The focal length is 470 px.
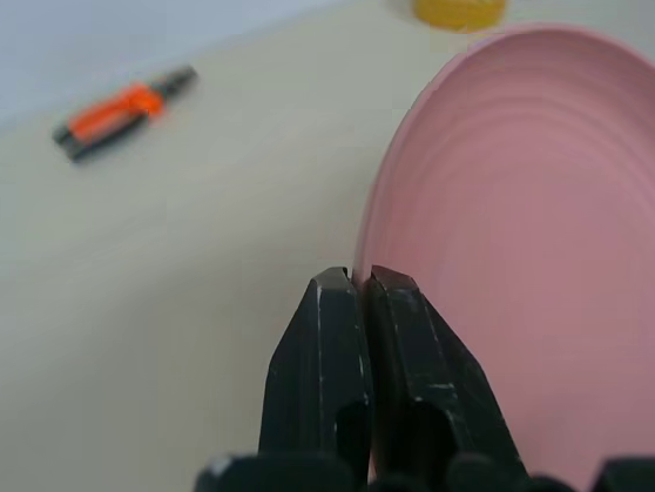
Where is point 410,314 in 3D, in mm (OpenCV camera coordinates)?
(13, 11, 75)

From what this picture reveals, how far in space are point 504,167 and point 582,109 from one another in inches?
1.81

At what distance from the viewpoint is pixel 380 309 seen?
78 millimetres

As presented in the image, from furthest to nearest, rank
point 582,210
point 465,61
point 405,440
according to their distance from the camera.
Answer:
point 582,210
point 465,61
point 405,440

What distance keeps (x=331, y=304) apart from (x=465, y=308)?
66 millimetres

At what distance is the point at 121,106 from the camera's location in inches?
17.78

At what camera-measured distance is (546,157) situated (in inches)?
6.36

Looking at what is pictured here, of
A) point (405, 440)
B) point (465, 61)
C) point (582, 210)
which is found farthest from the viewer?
point (582, 210)

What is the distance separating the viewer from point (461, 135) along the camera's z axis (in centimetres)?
14.1

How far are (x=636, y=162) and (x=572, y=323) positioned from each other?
0.076 meters

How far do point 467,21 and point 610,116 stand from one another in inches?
16.98

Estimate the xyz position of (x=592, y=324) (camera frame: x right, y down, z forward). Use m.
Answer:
(0.088, 0.026, 0.156)

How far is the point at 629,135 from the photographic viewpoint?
0.178 meters

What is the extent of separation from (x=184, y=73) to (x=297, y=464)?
51.7 cm

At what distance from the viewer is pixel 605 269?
165 mm

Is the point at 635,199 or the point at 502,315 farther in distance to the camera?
the point at 635,199

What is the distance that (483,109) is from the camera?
145 mm

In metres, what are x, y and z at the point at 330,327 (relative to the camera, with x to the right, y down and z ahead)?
(0.000, 0.012, 0.072)

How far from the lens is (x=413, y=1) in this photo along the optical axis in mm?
580

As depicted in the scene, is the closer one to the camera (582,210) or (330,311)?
(330,311)

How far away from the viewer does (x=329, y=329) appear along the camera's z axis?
0.234ft

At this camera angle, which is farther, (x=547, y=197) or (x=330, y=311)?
(x=547, y=197)

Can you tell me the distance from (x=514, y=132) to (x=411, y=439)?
4.79 inches
